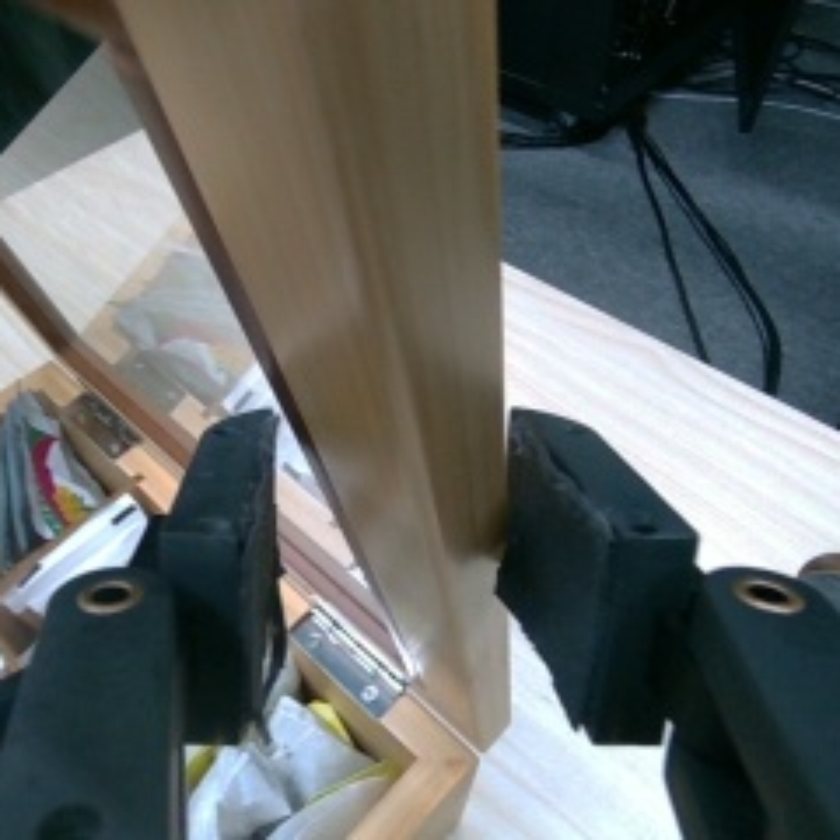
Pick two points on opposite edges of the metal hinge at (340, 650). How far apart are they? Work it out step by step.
Actual span ≈ 3.6 cm
Endpoints: (307, 617), (391, 701)
Span in pixels = √((391 - 307)² + (701 - 617)²) = 119 px
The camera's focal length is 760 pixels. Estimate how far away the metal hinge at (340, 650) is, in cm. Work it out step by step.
Depth = focal length · actual span / span in pixels = 760 · 3.6 / 119 = 23.0 cm
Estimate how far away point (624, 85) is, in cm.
159.3
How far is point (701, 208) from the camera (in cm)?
148.5
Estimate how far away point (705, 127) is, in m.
1.66
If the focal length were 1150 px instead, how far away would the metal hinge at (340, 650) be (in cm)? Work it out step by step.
Depth = focal length · actual span / span in pixels = 1150 · 3.6 / 119 = 34.8 cm
